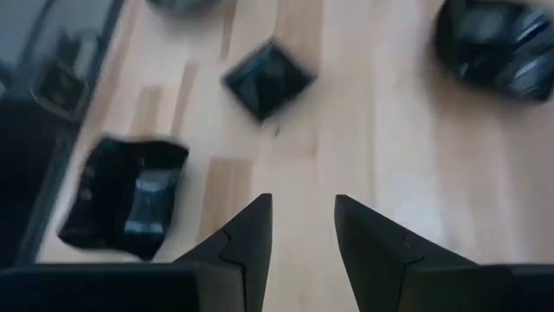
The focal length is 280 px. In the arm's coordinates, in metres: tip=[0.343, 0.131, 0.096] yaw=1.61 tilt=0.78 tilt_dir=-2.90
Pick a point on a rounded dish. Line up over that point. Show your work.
Rounded dish: at (502, 48)
Going straight down, the gripper lands at: (320, 240)
Offset right in the picture ≈ 0.142 m
Offset up in the picture ≈ 0.132 m
Picture right, in the arm's axes = (cos(yaw), sin(yaw)) = (cos(1.61), sin(1.61)) = (-0.039, 0.999)
Picture up, in the arm's axes = (-sin(yaw), cos(yaw)) = (-0.999, -0.039)
Move = offset right × picture right + offset up × picture up = 0.142 × (-0.039, 0.999) + 0.132 × (-0.999, -0.039) = (-0.137, 0.137) m
Target = tip + move = (0.343, 0.131) + (-0.137, 0.137) = (0.206, 0.268) m
Length of the move = √((-0.137)² + 0.137²) = 0.194 m
Lined up before moving (within 0.02 m)? 0.194 ≥ 0.02, so no
